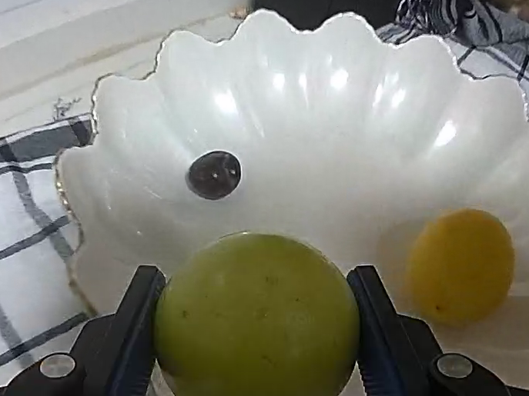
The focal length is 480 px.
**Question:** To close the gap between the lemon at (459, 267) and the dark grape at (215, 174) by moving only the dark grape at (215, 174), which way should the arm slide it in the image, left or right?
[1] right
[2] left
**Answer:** 1

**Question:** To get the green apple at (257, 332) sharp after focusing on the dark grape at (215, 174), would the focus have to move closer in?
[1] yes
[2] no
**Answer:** 1

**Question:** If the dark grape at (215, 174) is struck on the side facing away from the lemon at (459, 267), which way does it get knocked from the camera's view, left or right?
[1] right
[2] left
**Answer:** 1

